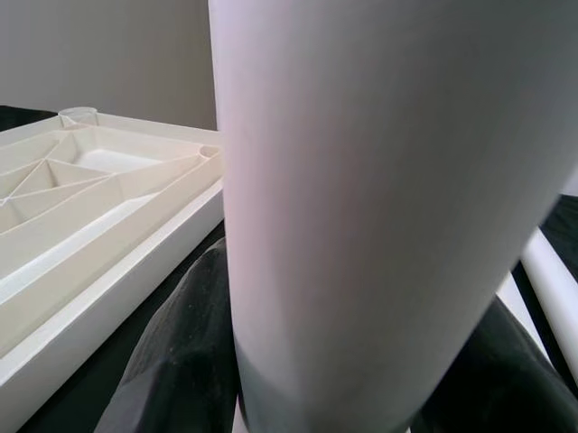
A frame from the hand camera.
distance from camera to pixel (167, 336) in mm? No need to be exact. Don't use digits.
Fifty-eight millimetres.
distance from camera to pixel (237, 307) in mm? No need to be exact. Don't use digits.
Sixty-one millimetres.
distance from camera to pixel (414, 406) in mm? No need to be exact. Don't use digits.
Sixty-two millimetres.
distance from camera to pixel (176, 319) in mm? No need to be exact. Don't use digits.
Sixty millimetres.
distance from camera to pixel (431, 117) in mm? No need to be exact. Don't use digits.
Forty-four millimetres.
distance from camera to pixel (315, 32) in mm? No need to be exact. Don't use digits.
Forty-two millimetres.
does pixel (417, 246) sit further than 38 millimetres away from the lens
Yes.
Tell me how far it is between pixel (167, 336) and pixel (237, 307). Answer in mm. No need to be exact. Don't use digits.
Twelve millimetres.
